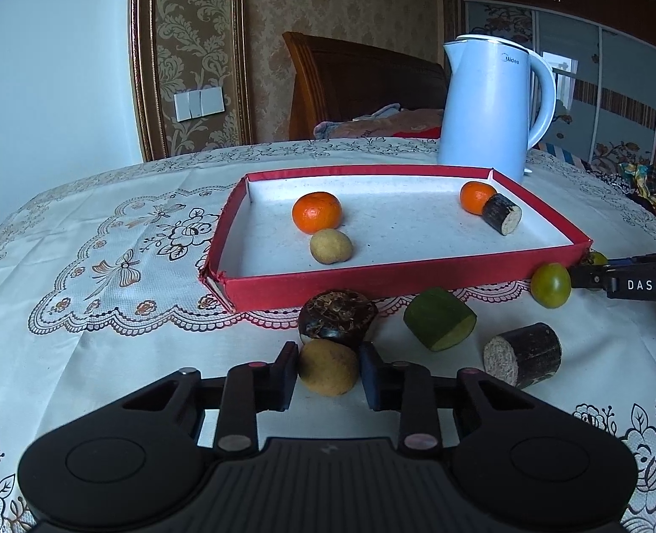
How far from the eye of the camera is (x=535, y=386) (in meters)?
0.143

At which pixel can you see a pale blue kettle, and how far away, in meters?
(494,103), 0.366 meters

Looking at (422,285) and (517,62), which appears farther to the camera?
(517,62)

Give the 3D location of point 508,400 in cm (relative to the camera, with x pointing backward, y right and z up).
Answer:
(-7.5, 5.2, -3.8)

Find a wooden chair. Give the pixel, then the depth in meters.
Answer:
[356,84], 1.299 meters

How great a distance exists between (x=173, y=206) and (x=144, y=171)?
0.811 feet

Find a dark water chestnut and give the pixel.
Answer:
(338, 318)

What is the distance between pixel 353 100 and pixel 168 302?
135.5cm

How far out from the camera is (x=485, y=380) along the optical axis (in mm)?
85

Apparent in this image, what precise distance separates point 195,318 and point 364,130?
41.46 inches

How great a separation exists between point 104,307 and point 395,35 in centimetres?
212.1

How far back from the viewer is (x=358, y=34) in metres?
1.343

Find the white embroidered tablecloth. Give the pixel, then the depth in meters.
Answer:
(118,245), 0.285 meters

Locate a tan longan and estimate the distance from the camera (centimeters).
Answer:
(331,246), 23.0 centimeters

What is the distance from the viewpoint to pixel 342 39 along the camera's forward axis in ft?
4.181

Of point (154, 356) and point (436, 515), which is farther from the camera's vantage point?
point (154, 356)

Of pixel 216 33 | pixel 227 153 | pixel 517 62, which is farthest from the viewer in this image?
pixel 216 33

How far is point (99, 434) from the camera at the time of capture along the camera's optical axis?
5.0 centimetres

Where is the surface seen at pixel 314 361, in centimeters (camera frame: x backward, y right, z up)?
(-13.8, -0.6, -4.2)

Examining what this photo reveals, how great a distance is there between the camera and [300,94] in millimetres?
1116

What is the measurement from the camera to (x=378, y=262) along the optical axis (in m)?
0.248

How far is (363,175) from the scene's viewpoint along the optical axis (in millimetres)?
351

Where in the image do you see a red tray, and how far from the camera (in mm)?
(315, 284), 188 mm
